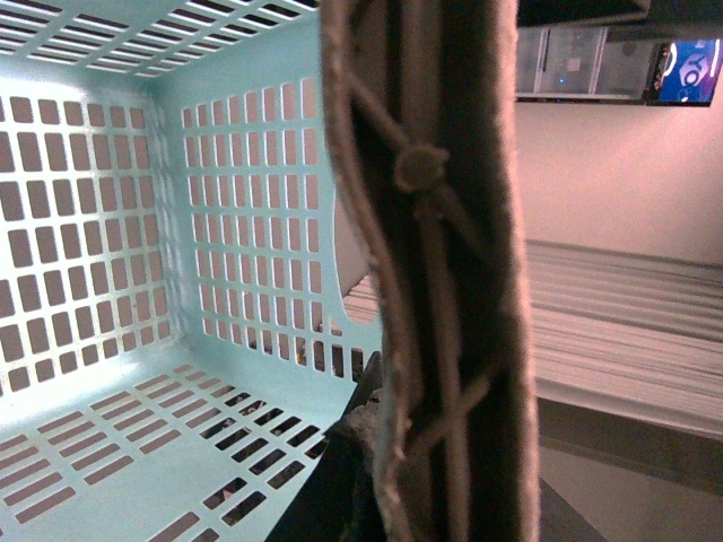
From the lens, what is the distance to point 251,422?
28.8 centimetres

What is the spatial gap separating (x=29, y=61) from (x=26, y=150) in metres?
0.048

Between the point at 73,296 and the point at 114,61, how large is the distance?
14.6 cm

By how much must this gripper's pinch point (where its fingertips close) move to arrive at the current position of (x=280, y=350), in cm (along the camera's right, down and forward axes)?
(-6.4, 2.9, 20.7)

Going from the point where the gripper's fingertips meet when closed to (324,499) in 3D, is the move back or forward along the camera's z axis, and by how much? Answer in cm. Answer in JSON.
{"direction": "back", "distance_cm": 3.4}

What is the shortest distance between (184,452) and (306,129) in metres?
0.203

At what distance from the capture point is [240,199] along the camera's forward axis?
0.299 metres

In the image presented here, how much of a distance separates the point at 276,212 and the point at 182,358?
5.72 inches

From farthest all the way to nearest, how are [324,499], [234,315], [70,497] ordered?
[234,315]
[70,497]
[324,499]

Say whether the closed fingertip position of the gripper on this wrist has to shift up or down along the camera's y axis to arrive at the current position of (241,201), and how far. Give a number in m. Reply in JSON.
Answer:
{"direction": "up", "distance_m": 0.071}

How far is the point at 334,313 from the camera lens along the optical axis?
27.9 centimetres

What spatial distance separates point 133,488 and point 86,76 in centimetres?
24.0

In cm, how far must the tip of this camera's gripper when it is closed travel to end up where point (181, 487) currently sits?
20.0

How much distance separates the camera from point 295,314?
0.303 meters

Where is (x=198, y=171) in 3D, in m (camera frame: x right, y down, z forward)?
(-0.112, -0.073, 0.309)

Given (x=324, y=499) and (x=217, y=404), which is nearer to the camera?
(x=324, y=499)

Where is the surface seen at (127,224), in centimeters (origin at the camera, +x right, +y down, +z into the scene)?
(-16.2, -3.7, 31.1)

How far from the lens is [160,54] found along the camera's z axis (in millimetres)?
254

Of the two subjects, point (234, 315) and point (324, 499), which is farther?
point (234, 315)

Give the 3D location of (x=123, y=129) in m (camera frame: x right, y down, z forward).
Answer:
(-0.156, -0.097, 0.295)

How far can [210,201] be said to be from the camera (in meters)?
0.311

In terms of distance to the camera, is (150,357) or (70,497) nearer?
(70,497)

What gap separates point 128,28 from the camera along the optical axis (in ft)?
0.715

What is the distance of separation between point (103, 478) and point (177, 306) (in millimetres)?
136

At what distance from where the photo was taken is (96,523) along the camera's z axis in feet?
0.728

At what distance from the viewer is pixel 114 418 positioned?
0.935 ft

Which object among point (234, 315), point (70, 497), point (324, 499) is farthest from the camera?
point (234, 315)
